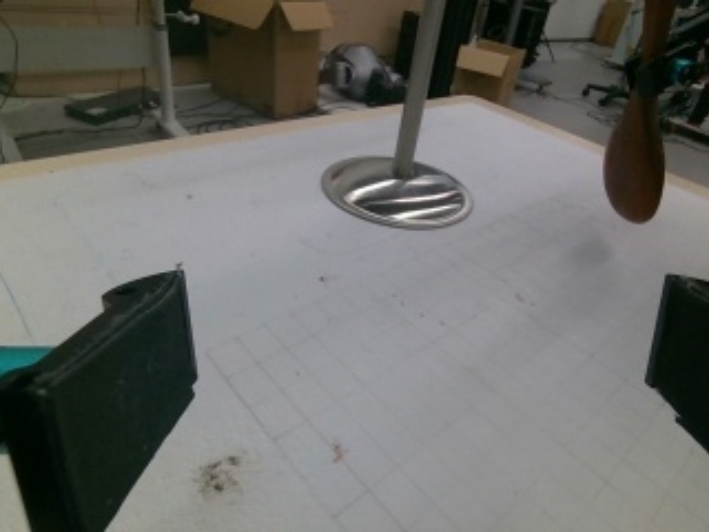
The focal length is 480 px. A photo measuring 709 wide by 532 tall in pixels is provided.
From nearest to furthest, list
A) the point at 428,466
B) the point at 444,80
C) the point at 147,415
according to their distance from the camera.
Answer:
the point at 147,415 → the point at 428,466 → the point at 444,80

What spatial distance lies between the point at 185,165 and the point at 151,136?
1733mm

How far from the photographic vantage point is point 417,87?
420 millimetres

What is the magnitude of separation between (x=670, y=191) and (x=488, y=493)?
52.6 centimetres

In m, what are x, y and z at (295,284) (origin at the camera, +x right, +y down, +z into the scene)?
(-0.040, 0.013, 0.338)

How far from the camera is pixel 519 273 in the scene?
1.264ft

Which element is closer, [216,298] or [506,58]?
[216,298]

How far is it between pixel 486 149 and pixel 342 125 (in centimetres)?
18.9

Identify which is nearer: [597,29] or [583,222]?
[583,222]

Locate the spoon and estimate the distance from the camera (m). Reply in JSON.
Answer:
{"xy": [634, 167], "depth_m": 0.364}

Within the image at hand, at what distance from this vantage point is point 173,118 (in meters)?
2.02

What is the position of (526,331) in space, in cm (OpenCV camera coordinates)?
(11.9, 4.5, 32.7)

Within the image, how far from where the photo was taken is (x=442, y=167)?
0.55 metres

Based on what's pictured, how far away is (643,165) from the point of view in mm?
360

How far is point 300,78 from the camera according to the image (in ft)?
7.59

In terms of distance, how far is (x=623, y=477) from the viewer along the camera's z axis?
24.1 cm

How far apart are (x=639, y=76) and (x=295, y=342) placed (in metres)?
0.30

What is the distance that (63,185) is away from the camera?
0.41m
